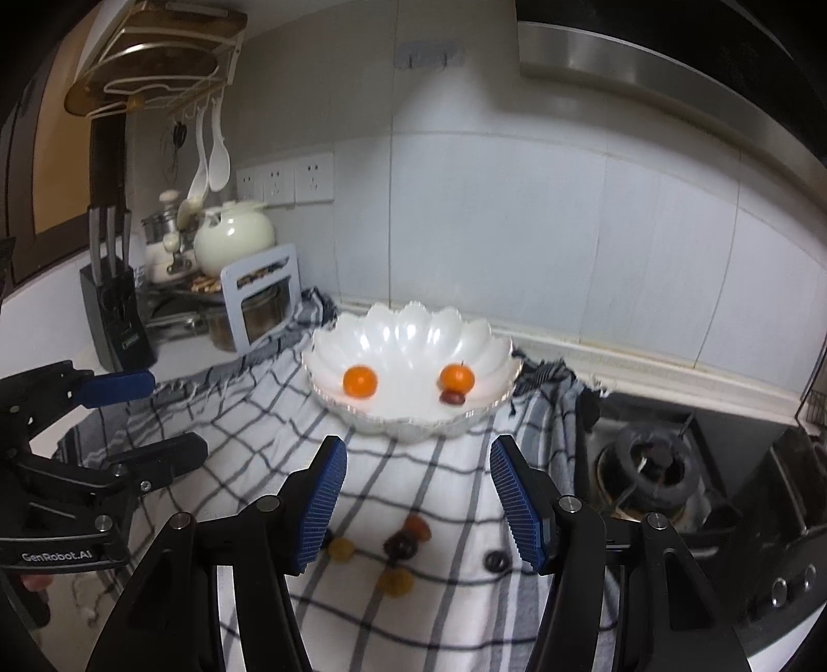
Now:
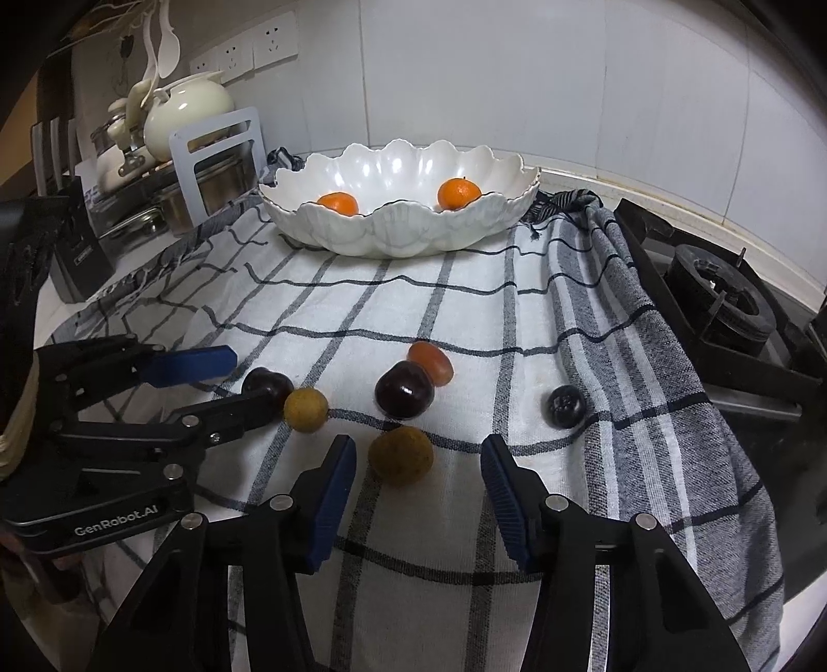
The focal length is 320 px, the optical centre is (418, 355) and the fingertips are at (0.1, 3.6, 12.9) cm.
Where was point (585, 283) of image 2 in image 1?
[539, 464]
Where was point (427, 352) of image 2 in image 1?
[416, 523]
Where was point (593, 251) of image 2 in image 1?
[552, 433]
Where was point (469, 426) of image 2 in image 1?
[437, 567]
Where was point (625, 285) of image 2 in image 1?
[559, 478]
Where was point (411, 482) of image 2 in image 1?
[400, 595]
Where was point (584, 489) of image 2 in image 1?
[496, 609]
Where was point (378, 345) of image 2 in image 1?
[386, 510]
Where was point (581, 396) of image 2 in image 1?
[506, 557]
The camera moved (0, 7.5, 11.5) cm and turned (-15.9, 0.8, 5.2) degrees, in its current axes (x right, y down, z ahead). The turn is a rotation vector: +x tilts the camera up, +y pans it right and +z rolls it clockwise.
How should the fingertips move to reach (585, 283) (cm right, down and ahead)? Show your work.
In image 1: (539, 464)
Lens distortion: too large to triangulate
Depth by eye: about 22.9 cm
Right of the camera: about 13.6 cm
Down from the camera: about -5.8 cm
From the fingertips = (right, down, depth) - fingertips = (13.6, -5.8, 22.9) - (0.1, 3.6, 12.9) = (13.5, -9.4, 10.0) cm
Would closing now pinch that exact spot? no
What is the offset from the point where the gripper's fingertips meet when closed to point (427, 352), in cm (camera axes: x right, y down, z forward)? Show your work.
In image 1: (416, 523)
Lens distortion: too large to triangulate
Depth by eye: about 17.5 cm
Right of the camera = (x - centre x) * depth / focal length = (427 - 418) * 17.5 / 320 = 0.5 cm
Down from the camera = (y - centre y) * depth / focal length = (352 - 355) * 17.5 / 320 = -0.2 cm
From the fingertips = (right, down, depth) - fingertips = (0.5, -0.2, 17.5) - (0.1, 3.6, 12.9) = (0.4, -3.8, 4.6) cm
Would closing now pinch that exact spot? no
